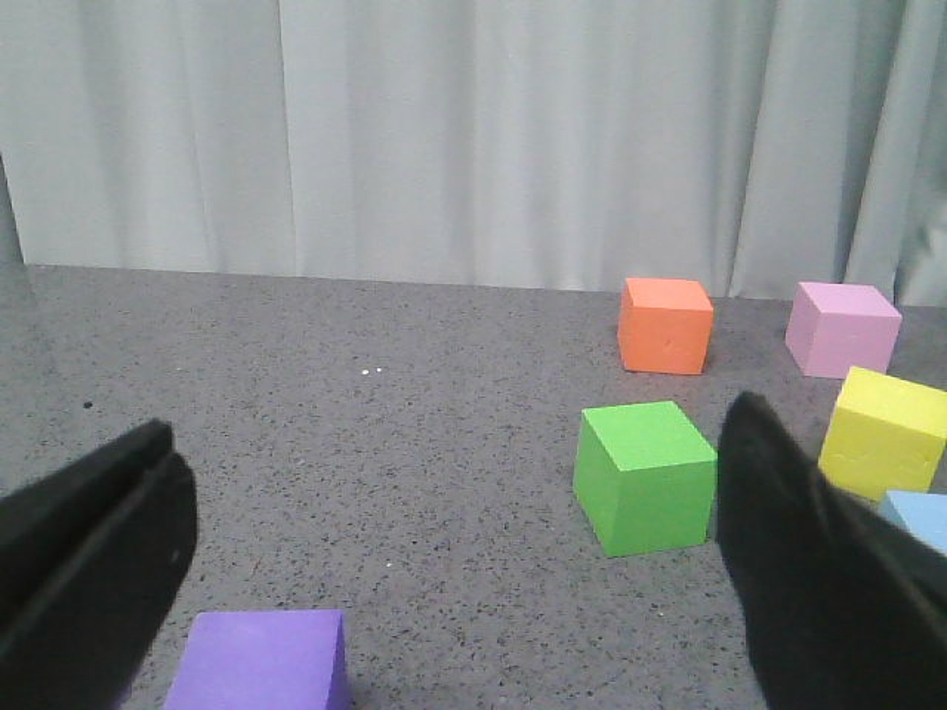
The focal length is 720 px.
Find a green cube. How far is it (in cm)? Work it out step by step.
Pixel: (645, 477)
Edge pixels: (639, 404), (651, 550)
Span in pixels = sqrt((651 - 639)^2 + (550 - 404)^2) = 146 px
Actual span: about 8.4 cm
Distance from the camera = focal length * actual span / span in pixels = 720 * 8.4 / 146 = 41.4 cm
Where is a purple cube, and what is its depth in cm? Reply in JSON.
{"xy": [262, 660], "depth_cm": 28.3}
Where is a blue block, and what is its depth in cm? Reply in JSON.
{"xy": [921, 518], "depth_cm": 36.4}
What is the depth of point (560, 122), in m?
0.683
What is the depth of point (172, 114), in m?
0.698
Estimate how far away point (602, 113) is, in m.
0.673
